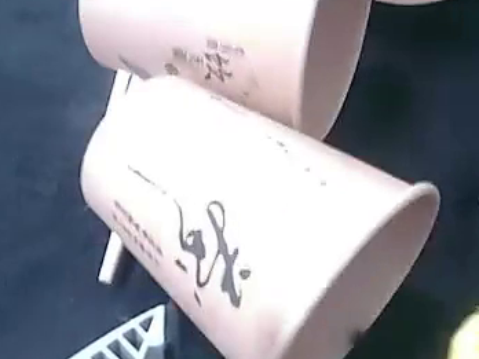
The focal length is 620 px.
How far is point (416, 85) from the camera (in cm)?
23.9
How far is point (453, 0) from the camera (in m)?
0.253
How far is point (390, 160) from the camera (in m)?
0.228
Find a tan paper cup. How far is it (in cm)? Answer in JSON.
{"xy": [281, 241], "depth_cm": 14.2}
